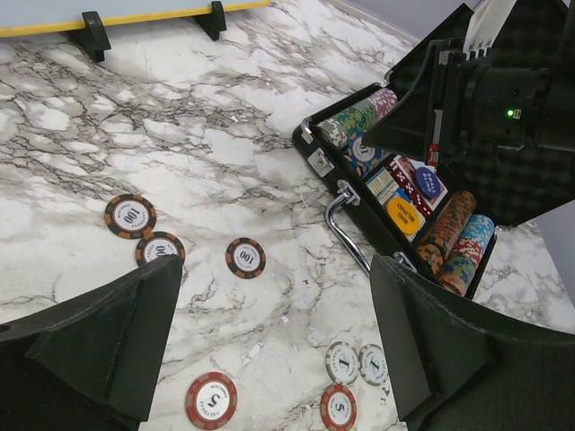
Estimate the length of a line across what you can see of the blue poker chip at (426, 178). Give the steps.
True size: about 4.6 cm
Edges: (423, 167), (433, 198)
Size in the image = sqrt((433 - 423)^2 + (198 - 167)^2) = 33 px
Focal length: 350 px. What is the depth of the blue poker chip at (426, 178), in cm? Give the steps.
Distance = focal length * true size / size in the image = 350 * 4.6 / 33 = 48.8 cm
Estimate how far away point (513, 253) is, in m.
0.608
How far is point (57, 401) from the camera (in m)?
0.070
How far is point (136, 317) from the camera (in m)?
0.105
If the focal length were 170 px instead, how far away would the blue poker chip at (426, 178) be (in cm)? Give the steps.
Distance = focal length * true size / size in the image = 170 * 4.6 / 33 = 23.7 cm
